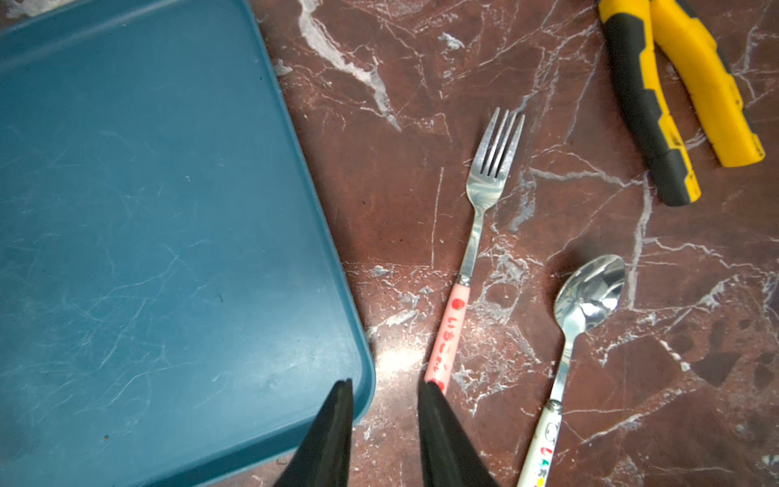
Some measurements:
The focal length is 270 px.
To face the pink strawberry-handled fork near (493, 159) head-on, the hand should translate seven centimetres right and five centimetres up.
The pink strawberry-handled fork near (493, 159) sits seventeen centimetres from the camera.
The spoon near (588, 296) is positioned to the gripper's right.
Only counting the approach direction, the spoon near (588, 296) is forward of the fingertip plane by seven centimetres.
